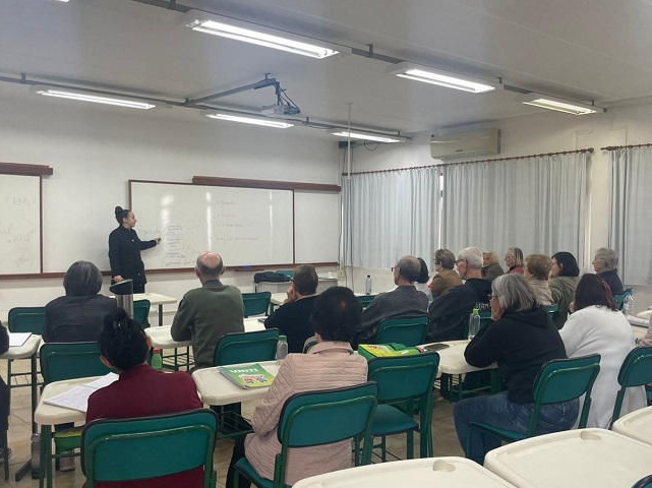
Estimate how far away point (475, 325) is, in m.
4.107
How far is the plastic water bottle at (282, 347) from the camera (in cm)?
343.2
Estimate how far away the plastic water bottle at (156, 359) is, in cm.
299.2
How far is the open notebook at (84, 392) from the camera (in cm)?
250.0
